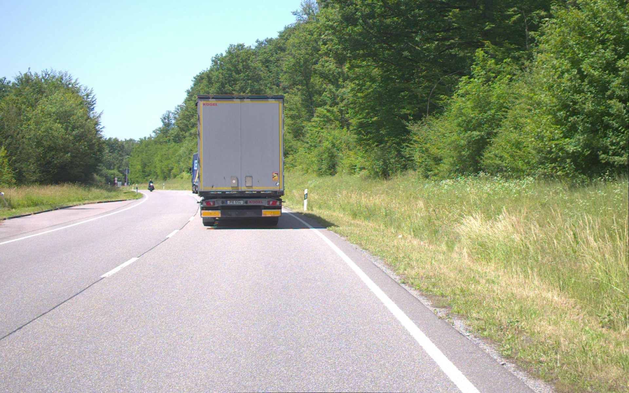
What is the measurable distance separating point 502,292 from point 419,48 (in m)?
62.1

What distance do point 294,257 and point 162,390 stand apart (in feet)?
43.0

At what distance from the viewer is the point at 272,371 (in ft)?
28.4

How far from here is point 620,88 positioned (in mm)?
27048

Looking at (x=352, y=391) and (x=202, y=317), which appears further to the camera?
(x=202, y=317)

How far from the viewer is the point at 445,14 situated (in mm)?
68327

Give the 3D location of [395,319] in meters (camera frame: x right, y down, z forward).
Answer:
(0.89, 1.35, 12.00)

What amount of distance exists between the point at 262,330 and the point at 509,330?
2465mm

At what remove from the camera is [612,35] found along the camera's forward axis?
28.1m

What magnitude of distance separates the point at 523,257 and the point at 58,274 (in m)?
7.42

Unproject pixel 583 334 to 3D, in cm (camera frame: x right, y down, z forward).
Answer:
(259, 135, 1074)

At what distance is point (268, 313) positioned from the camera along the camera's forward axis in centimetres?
1253

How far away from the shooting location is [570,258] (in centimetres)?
1652

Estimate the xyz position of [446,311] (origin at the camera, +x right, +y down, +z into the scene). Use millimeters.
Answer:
(1518, 1341, 12686)

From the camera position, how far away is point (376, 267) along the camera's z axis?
62.3 ft

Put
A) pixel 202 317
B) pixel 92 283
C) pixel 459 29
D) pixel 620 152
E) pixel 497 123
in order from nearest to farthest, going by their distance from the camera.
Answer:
pixel 202 317
pixel 92 283
pixel 620 152
pixel 497 123
pixel 459 29

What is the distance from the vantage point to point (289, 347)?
32.9 feet

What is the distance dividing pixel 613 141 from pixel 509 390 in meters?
20.4

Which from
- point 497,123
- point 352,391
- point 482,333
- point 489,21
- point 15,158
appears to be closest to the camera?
point 352,391

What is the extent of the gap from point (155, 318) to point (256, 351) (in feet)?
8.40

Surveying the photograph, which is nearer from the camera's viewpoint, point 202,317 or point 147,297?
point 202,317

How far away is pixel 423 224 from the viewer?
96.1 feet

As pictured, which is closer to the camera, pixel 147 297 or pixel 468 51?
pixel 147 297
